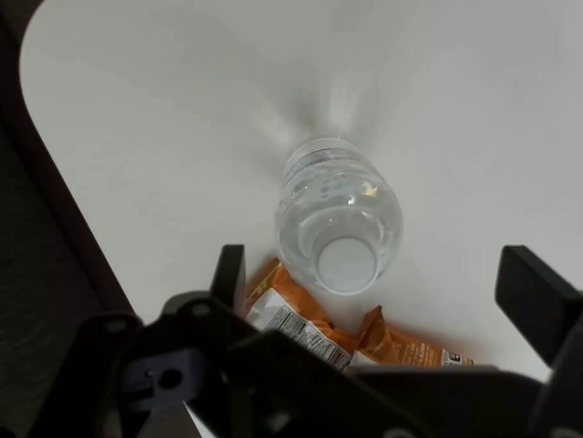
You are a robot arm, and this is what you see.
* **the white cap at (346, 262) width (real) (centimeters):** 2.3
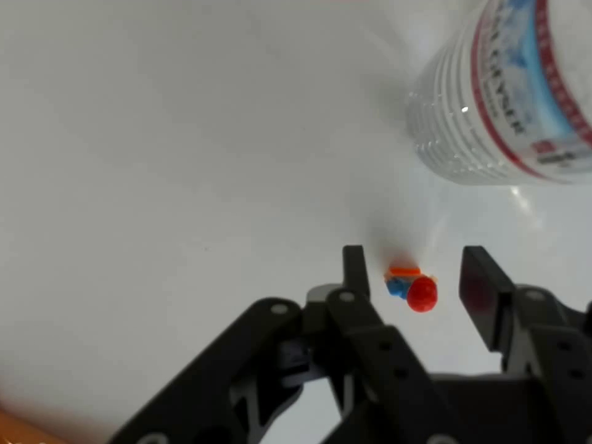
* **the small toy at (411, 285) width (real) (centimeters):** 1.5
